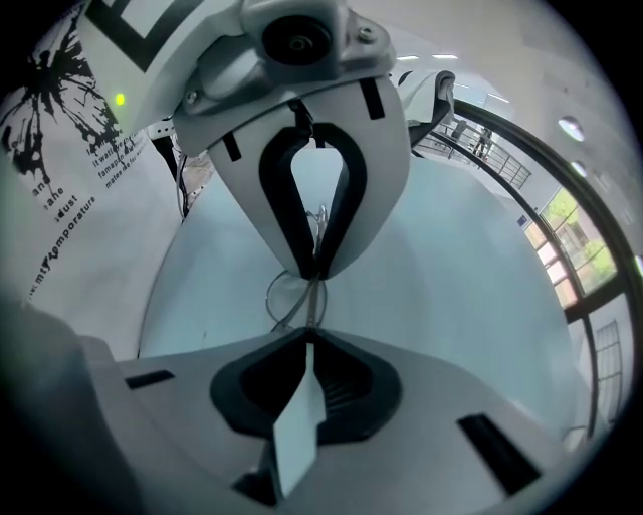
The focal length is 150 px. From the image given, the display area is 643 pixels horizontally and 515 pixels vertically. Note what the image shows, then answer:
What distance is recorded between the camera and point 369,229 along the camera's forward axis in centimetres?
11.3

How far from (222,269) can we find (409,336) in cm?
20.7

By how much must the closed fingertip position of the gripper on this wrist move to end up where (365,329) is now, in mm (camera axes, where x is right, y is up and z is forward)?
(52, -13, 19)

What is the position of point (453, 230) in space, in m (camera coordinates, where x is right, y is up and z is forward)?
(0.224, 0.041, 0.193)

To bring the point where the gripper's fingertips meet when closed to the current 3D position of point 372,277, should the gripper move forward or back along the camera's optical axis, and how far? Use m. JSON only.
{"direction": "forward", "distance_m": 0.047}

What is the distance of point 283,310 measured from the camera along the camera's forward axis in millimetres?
136

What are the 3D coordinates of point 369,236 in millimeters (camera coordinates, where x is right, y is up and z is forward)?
(43, 15, 115)

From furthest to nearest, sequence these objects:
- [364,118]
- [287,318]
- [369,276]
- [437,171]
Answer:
[437,171] → [369,276] → [287,318] → [364,118]

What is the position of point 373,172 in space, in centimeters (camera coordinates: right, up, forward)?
(4.1, 5.8, 9.4)

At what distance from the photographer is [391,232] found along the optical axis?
0.617 ft

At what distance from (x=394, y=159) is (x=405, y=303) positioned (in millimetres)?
129

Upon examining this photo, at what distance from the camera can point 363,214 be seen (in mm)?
107

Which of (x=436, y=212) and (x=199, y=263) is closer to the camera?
(x=199, y=263)

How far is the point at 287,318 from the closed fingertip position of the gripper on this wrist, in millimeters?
32

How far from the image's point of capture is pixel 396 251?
0.562 ft

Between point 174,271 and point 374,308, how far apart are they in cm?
24.5

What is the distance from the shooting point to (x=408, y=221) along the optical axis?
0.201m

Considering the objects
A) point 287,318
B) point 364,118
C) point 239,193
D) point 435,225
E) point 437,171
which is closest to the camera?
point 364,118

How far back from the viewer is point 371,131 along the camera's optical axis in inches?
3.02

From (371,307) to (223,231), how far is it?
20.5 cm

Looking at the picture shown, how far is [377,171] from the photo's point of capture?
0.306 feet

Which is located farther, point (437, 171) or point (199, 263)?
point (437, 171)

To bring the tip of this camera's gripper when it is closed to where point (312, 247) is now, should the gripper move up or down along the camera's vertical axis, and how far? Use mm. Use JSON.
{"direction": "up", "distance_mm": 60}

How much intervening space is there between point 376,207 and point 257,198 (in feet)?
0.290

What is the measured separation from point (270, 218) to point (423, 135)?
2.301 ft

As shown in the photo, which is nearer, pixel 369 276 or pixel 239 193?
pixel 239 193

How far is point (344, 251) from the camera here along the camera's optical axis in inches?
4.79
